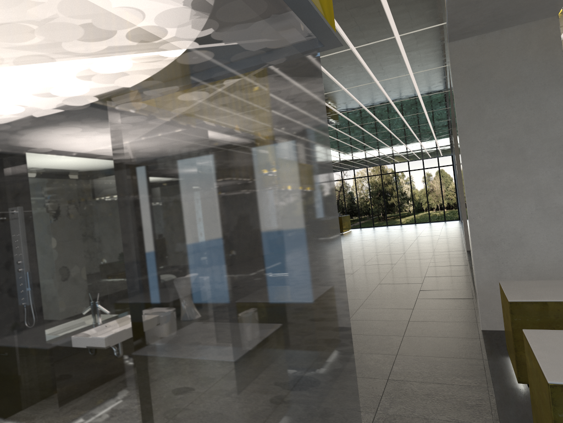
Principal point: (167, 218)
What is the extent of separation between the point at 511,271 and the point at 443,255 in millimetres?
12353

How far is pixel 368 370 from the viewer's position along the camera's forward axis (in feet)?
23.8

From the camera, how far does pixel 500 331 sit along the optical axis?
850 centimetres

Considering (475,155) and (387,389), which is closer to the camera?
(387,389)

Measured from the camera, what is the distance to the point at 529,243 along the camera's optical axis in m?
8.27

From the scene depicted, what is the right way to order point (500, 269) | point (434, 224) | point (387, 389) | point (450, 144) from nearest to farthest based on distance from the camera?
point (387, 389) → point (500, 269) → point (450, 144) → point (434, 224)

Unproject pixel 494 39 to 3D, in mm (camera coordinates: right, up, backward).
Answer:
(5855, 3188, -8383)

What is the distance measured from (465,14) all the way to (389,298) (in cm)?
729

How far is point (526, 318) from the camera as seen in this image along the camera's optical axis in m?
5.86

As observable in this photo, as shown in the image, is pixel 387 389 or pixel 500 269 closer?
pixel 387 389

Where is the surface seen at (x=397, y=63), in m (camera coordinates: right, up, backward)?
(5.68, 3.83, -11.57)

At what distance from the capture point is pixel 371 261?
20273 mm

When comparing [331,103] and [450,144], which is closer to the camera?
[331,103]

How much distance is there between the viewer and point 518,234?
8.34 meters

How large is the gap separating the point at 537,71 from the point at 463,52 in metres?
1.21

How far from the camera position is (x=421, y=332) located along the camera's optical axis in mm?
8919

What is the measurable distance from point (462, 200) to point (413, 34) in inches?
535

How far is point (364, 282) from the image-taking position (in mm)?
15195

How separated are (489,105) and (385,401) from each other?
5840mm

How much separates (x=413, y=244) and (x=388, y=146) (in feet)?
25.2

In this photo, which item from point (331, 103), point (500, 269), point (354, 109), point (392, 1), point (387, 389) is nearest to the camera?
point (387, 389)

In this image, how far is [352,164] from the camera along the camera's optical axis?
4054 centimetres

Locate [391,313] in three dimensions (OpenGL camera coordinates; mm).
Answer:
(5087, -2155, -10662)
